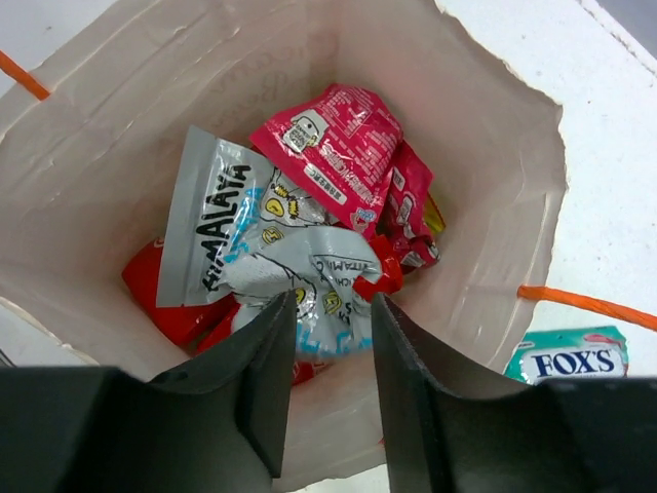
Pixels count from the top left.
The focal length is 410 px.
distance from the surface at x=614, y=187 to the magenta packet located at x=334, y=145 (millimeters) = 350
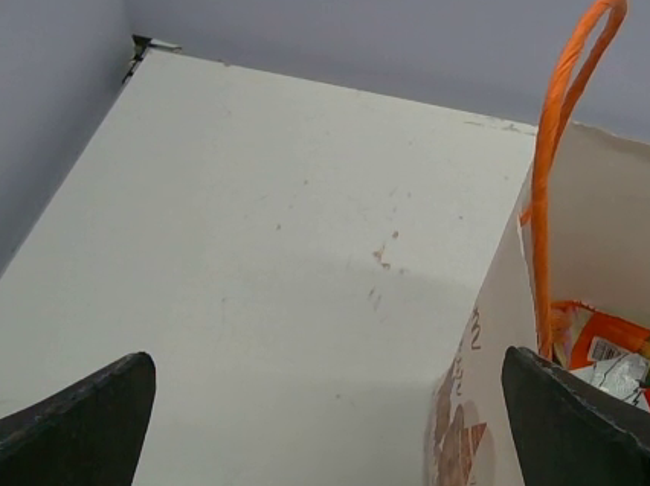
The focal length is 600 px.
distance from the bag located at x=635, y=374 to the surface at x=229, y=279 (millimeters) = 323
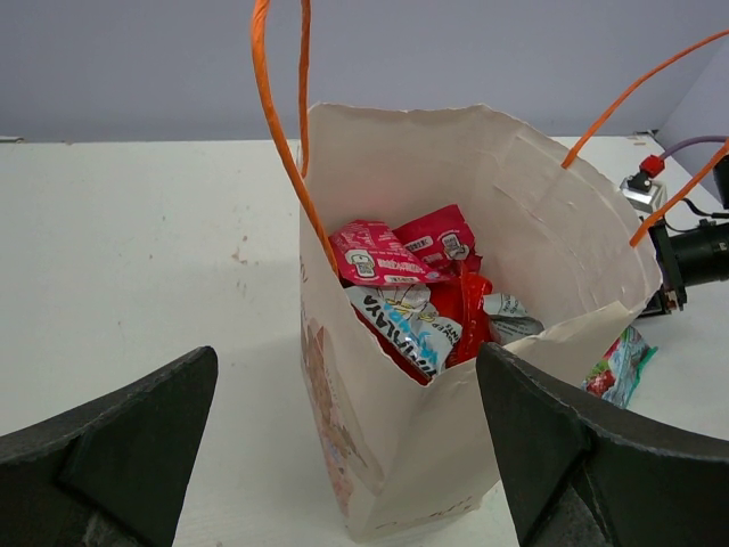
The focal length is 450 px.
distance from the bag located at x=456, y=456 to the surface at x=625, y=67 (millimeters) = 809
